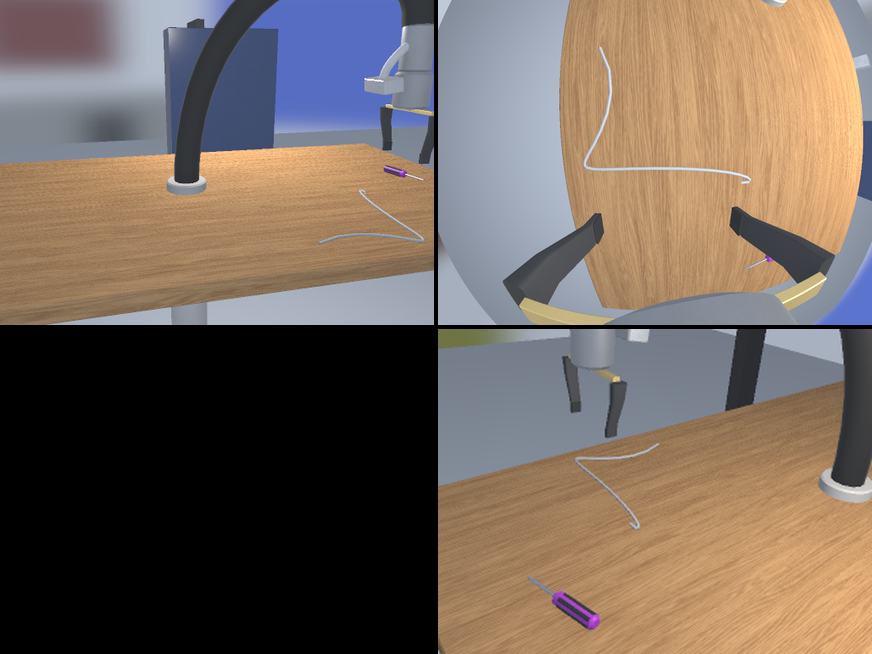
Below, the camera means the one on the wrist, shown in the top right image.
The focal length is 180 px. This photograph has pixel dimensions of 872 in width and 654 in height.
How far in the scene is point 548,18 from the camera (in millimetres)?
895

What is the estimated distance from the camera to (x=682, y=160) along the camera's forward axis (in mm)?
233

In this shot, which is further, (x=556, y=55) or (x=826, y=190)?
(x=556, y=55)

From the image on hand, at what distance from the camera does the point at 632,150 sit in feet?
0.76

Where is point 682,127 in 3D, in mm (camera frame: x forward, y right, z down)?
(226, 36, -46)

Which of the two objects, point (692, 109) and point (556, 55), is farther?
point (556, 55)

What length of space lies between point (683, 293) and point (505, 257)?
2.10m

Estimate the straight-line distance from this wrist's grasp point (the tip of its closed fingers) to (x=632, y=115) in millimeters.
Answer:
152

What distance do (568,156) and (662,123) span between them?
0.14m

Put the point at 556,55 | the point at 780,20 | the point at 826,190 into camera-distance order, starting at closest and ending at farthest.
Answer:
the point at 780,20
the point at 826,190
the point at 556,55

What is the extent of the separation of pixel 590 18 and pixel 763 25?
290 mm

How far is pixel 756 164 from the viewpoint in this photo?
23.3 centimetres

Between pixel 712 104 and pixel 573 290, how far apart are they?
1.89 meters

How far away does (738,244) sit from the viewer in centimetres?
25.3

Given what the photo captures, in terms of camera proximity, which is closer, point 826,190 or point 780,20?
point 780,20

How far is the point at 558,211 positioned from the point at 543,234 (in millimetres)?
308

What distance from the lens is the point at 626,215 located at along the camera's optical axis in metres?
0.24

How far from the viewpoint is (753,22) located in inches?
7.76

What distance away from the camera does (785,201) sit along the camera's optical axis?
0.24m

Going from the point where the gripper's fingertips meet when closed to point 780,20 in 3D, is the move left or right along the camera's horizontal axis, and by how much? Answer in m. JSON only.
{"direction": "right", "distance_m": 0.230}

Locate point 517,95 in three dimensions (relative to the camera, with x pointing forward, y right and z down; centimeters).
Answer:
(99.3, -105.9, -51.5)

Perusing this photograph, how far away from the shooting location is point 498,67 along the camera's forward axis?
0.95 metres

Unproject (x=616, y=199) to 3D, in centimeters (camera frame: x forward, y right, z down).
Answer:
(24.2, -5.4, 5.3)

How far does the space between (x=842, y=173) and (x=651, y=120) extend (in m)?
0.44

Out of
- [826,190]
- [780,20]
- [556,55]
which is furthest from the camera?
[556,55]

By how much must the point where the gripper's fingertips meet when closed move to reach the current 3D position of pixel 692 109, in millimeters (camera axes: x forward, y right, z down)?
(100, 40, -114)
